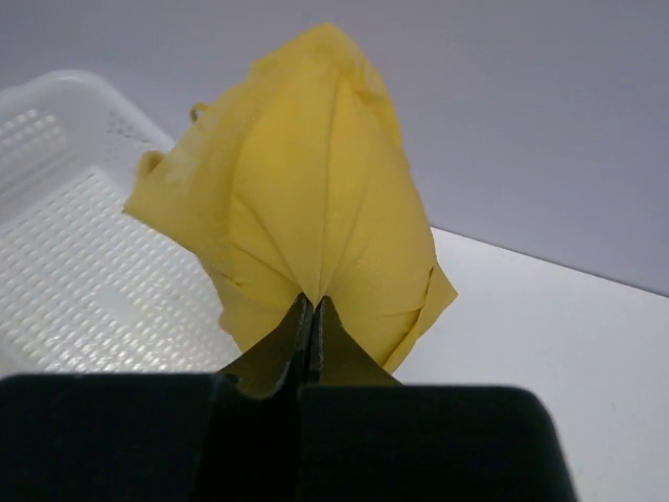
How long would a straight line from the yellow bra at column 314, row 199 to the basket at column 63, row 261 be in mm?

372 mm

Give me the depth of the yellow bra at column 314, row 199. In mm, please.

147 mm

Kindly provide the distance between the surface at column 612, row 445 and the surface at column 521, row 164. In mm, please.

455 mm

